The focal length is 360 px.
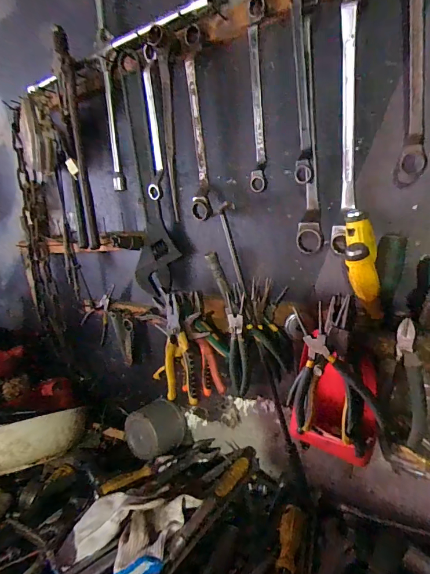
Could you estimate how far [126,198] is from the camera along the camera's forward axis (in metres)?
0.740

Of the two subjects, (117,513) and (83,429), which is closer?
(117,513)

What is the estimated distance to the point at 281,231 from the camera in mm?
602

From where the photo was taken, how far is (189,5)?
0.529m

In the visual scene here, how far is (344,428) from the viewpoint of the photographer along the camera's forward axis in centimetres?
46.5

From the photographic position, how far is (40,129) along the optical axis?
740 mm

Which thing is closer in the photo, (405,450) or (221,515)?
(405,450)

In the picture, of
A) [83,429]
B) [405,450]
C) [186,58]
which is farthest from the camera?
[83,429]

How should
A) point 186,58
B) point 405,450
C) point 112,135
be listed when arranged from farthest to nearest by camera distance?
point 112,135, point 186,58, point 405,450

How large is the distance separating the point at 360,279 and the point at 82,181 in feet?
1.820

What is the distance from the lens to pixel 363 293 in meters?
0.442

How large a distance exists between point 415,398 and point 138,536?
0.442 metres

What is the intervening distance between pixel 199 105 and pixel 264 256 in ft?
0.869

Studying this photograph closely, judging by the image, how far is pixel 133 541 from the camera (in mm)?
533

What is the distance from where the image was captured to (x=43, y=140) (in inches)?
28.86

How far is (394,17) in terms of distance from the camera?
42.7 cm

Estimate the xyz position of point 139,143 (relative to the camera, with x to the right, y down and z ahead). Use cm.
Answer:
(-13.9, -26.3, 65.9)

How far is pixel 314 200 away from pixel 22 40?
90.2 cm

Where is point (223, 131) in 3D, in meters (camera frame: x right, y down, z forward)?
(0.014, -0.261, 0.606)

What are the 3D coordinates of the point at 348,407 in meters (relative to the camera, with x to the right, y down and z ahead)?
(0.168, 0.152, 0.453)

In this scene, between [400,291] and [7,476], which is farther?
[7,476]

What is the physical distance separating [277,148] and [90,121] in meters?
0.403

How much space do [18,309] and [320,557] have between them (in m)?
1.159
